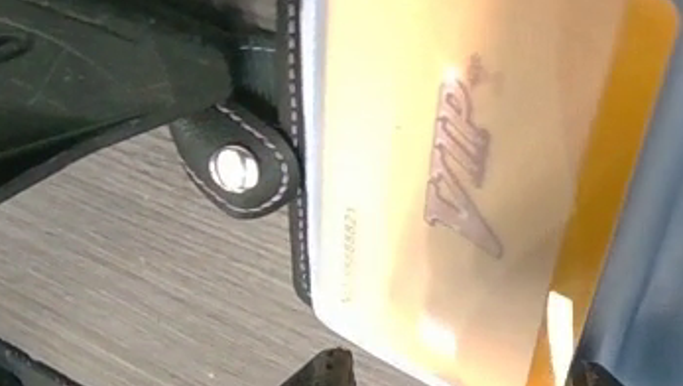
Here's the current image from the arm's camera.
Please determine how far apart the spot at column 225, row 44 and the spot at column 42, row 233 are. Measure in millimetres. 130 mm
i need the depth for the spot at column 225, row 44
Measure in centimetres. 16.3 cm
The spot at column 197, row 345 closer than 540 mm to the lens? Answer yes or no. yes
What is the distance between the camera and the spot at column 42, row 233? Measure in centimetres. 26.7 cm
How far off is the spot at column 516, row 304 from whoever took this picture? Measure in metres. 0.141 m
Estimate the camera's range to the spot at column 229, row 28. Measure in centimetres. 16.7 cm
